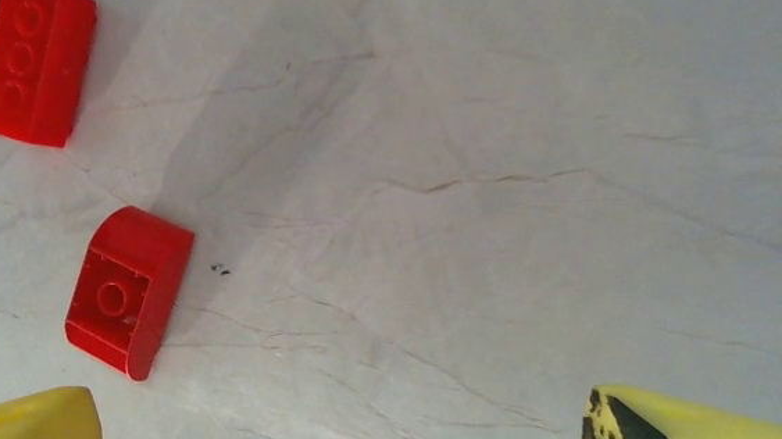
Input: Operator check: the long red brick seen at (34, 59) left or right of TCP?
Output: Left
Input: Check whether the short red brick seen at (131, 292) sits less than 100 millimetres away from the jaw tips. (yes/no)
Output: No
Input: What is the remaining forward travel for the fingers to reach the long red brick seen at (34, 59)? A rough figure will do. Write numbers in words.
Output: One hundred fifty-one millimetres
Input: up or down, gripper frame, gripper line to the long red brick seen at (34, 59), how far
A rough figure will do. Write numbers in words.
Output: Up by thirty-one millimetres
